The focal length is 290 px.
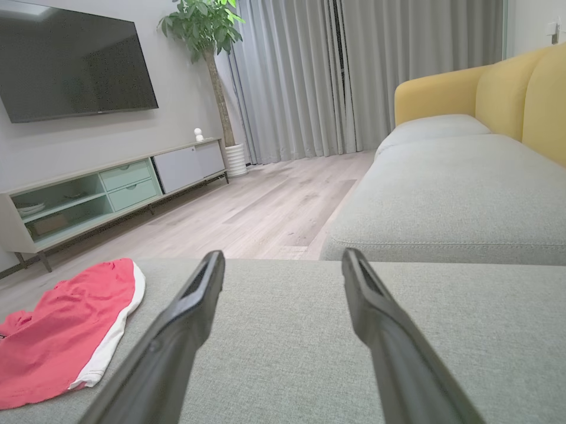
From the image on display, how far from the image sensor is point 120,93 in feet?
7.793

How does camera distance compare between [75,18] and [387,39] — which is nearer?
[75,18]

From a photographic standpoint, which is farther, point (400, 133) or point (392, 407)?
point (400, 133)

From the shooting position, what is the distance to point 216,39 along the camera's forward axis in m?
3.130

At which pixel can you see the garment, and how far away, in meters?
[60, 335], 0.345 meters

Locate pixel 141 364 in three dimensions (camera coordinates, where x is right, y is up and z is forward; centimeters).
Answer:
(-3.2, -3.4, 6.2)

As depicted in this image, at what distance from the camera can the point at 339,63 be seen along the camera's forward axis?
3.422m

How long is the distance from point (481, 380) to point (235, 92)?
13.840 feet

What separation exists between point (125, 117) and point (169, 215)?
93.1 cm

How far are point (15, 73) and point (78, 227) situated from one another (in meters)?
0.984

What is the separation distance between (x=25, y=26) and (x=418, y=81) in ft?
9.199

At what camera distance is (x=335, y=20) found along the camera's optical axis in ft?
10.799

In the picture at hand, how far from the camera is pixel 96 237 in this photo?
2.235m

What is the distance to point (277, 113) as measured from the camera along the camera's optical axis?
12.691 ft

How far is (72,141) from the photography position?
210.3 centimetres

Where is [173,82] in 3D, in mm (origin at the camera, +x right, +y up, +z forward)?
(-1115, 1307, 3022)

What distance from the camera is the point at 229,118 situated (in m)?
3.535

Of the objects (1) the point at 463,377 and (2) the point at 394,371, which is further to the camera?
(1) the point at 463,377
